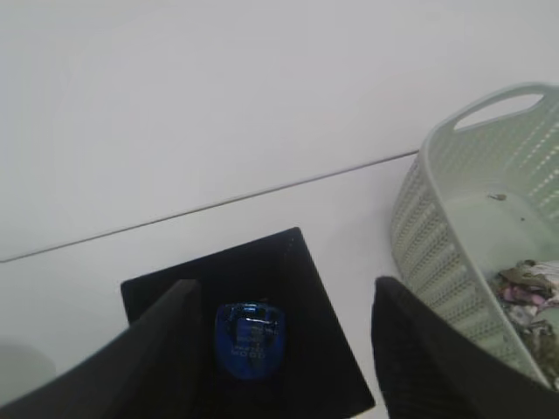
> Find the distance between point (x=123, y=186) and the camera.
28.9 cm
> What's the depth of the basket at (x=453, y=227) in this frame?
20.1 cm
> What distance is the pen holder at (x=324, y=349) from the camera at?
16.1 cm
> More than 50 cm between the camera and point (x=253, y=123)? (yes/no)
no
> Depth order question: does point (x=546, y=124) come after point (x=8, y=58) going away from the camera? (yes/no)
no
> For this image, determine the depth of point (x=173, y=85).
33.5 cm
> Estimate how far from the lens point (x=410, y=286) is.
26.4 cm
